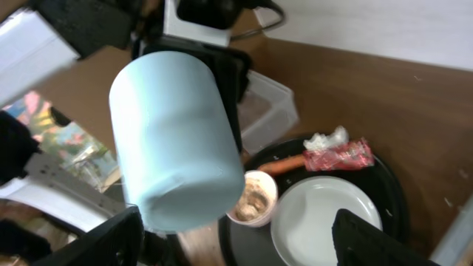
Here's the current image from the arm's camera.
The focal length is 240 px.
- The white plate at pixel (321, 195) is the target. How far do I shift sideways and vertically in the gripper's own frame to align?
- 17.1cm right, 24.0cm down.
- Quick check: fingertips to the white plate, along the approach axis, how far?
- 31.1cm.
